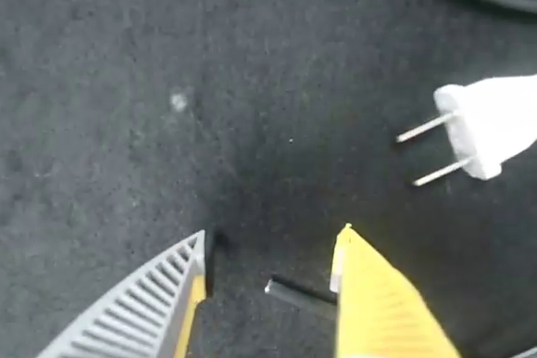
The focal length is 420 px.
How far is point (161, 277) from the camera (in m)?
0.103
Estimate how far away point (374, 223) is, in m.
0.120
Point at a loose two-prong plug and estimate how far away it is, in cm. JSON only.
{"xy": [486, 133], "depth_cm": 10.0}
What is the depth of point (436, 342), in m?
0.081
